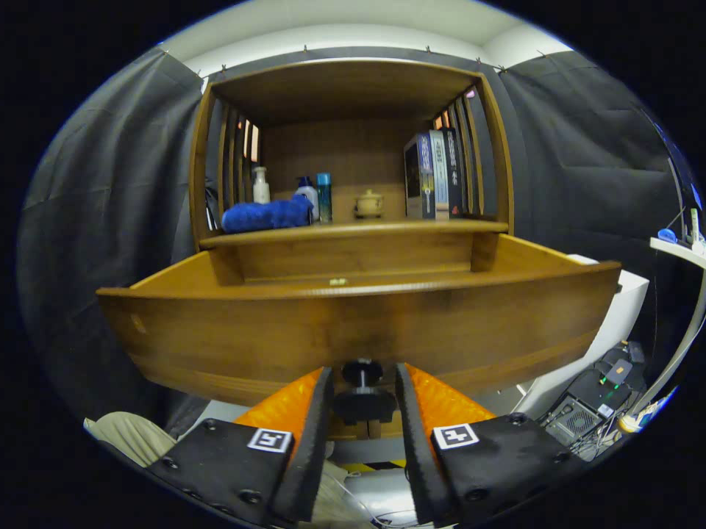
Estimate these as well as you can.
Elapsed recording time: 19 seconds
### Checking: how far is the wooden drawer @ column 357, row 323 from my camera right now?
13.5 cm

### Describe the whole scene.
A wooden cabinet with an open drawer stands in front of dark hanging curtains. Its shelf holds a rumpled cloth, some bottles, a small lidded pot and a few upright books. A gripper's two jaws reach in from the bottom of the view.

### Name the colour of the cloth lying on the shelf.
The cloth is blue.

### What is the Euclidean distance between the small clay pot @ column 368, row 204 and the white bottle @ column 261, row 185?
28.4 cm

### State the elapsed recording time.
19 seconds

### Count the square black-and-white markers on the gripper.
There are two square markers on the gripper.

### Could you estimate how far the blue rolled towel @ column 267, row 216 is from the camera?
40.1 cm

